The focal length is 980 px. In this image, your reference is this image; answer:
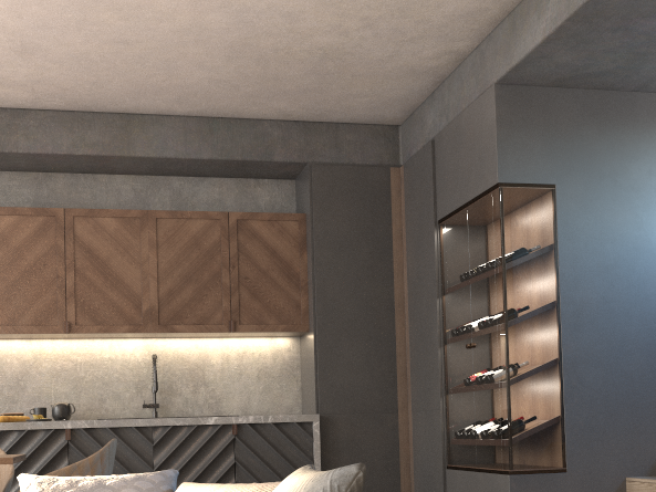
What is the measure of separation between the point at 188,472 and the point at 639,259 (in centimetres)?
320

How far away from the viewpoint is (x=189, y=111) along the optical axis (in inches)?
272

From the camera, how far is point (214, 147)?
23.0 feet

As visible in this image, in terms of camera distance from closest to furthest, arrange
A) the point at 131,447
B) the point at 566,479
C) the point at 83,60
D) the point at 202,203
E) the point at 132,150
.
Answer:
1. the point at 566,479
2. the point at 83,60
3. the point at 131,447
4. the point at 132,150
5. the point at 202,203

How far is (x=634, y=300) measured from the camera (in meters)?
5.62

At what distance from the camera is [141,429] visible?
6438 mm

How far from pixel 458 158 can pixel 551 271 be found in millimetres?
1031

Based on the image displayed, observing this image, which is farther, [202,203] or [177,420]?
[202,203]

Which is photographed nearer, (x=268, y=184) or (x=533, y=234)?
(x=533, y=234)

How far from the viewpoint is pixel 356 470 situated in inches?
70.4

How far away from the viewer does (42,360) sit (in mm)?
6927

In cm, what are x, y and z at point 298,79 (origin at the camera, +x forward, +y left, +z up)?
(637, 19, 104)

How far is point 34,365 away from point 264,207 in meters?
2.06

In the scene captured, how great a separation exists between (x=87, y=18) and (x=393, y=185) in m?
2.65

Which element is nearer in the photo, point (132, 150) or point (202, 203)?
point (132, 150)

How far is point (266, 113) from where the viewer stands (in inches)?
276

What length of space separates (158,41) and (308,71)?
981 mm

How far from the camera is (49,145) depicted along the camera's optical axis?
22.1 feet

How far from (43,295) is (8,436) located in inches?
39.4

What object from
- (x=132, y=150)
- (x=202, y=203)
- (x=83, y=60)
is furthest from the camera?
(x=202, y=203)

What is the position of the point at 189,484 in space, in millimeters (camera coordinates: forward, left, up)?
(3038, 441, -756)

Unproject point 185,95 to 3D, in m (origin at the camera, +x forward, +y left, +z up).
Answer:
(6.61, 0.93, 0.97)

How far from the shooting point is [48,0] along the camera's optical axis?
5176 millimetres
